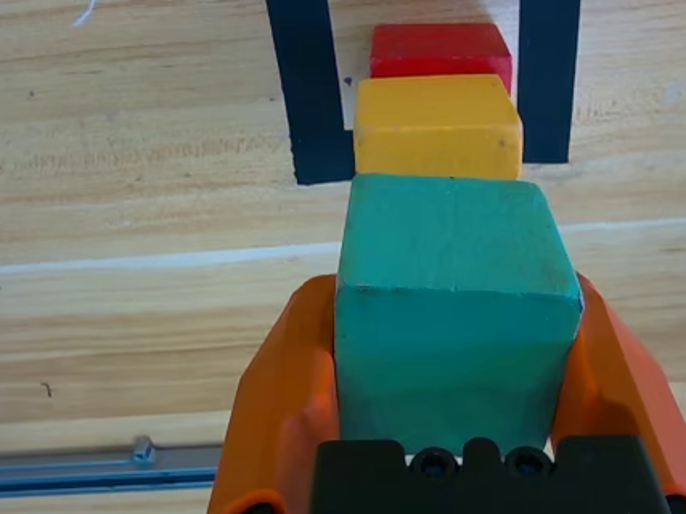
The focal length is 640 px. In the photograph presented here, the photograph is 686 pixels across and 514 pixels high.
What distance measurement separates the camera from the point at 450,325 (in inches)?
4.18

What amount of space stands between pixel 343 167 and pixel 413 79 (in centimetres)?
7.1

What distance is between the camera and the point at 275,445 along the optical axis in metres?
0.092

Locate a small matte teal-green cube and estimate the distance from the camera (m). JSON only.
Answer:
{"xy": [453, 312], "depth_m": 0.105}

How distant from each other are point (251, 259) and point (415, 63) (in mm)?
118

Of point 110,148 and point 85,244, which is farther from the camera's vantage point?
point 85,244

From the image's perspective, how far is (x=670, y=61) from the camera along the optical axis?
206 mm

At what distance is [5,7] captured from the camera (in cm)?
21.5

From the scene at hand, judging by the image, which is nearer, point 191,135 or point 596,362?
point 596,362

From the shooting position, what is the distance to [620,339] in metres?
0.104

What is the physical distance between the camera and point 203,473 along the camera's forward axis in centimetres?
31.8

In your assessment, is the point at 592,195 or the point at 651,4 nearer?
the point at 651,4

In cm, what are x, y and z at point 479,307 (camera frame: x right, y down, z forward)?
(2.3, 0.8, 10.4)

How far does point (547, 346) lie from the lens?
107 mm

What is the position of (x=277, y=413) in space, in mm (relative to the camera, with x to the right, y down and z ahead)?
(-10, 24, 97)

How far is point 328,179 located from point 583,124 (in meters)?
0.096

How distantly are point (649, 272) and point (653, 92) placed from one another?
0.257 feet

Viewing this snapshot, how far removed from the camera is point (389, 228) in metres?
0.116
